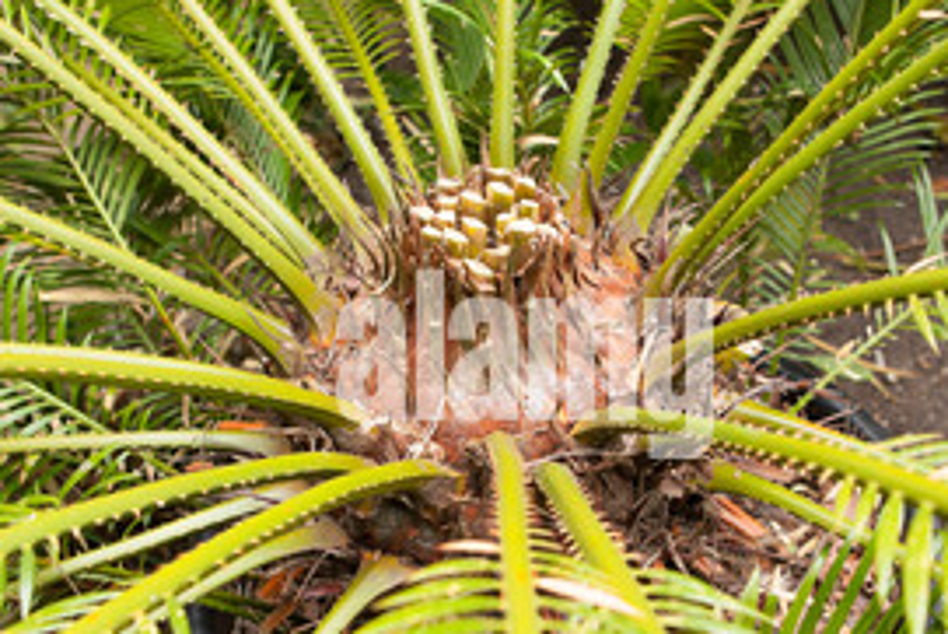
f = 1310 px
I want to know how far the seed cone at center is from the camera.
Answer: 72.9 centimeters
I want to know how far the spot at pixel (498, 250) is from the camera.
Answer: 70.0 centimeters
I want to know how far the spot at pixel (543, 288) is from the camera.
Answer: 71.0 centimeters
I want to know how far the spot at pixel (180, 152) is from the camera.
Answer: 78.7 centimeters
